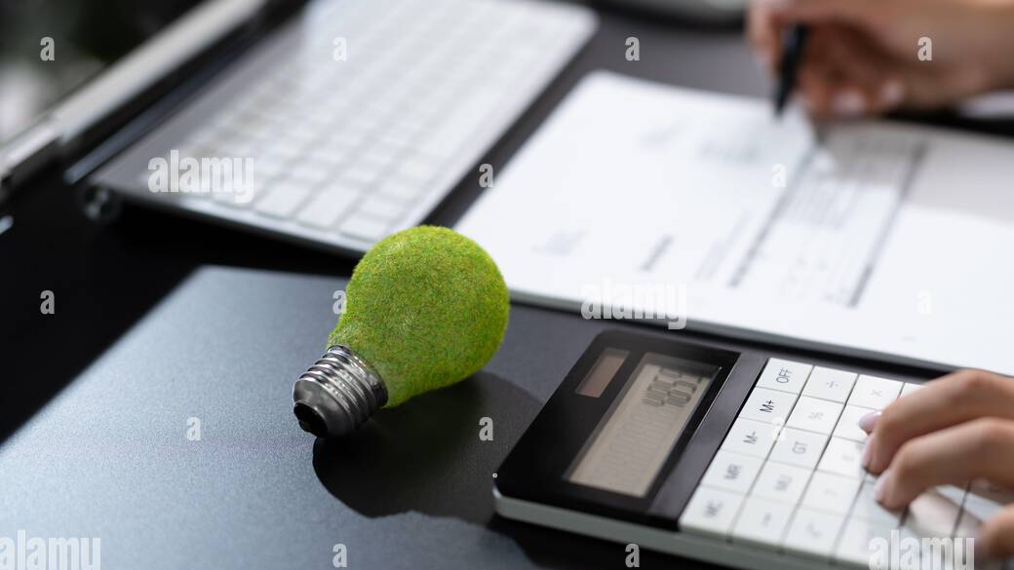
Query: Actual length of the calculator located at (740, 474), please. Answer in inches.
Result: 5.8 in
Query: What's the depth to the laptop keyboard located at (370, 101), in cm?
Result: 75.2 cm
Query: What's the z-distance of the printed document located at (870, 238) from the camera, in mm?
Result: 685 mm
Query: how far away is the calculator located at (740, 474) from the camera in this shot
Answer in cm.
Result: 56.8 cm
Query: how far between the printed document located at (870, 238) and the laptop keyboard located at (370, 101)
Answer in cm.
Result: 21.6 cm
